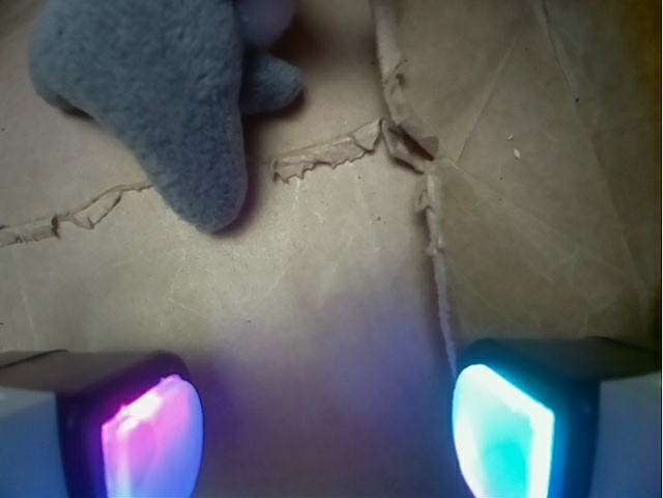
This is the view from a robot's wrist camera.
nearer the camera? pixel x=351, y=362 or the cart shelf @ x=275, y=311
No cart shelf in view

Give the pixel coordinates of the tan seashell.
Can't see any tan seashell

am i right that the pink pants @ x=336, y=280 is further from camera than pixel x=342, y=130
Not in view

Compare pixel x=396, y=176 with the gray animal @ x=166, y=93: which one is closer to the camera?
gray animal @ x=166, y=93

